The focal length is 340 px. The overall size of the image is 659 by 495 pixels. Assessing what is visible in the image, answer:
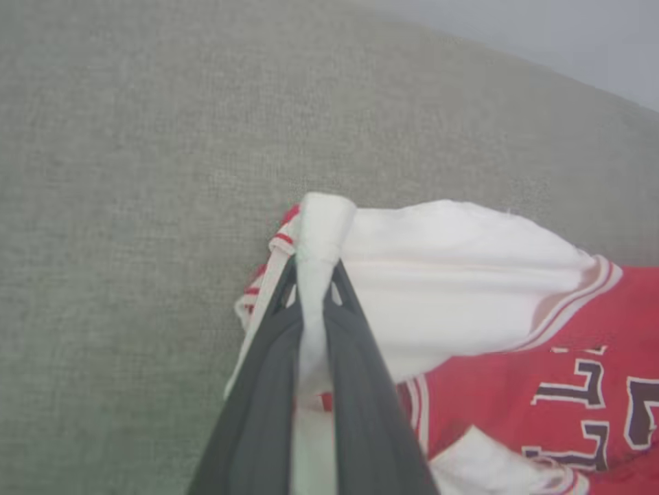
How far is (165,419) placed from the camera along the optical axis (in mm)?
131

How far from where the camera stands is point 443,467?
14.4 cm

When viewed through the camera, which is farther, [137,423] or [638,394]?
[638,394]

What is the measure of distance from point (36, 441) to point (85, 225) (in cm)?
8.4

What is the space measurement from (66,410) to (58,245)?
66 millimetres

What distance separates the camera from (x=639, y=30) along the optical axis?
1.546 ft

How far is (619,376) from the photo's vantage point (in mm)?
201

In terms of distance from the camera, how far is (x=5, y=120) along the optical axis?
0.154 meters

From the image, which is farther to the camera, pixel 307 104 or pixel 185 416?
pixel 307 104

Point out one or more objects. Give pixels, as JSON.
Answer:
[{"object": "white sleeve", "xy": [441, 274]}]

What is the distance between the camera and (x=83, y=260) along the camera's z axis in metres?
0.141

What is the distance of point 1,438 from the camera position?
0.115m

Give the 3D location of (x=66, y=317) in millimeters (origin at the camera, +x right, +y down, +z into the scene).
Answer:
(-105, 28, 133)

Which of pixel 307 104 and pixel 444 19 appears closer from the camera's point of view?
pixel 307 104

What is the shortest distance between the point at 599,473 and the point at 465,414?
87 millimetres

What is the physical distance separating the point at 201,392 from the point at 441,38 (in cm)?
32.5

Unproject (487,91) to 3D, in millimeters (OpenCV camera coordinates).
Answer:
(132, -131, 277)

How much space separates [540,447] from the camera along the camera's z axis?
170mm
